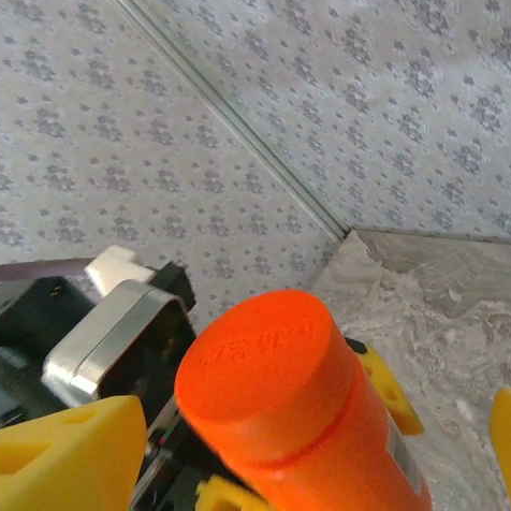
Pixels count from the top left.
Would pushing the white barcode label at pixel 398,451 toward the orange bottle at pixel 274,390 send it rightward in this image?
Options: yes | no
no
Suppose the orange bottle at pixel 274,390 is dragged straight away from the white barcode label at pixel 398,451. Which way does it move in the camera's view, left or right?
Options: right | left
left
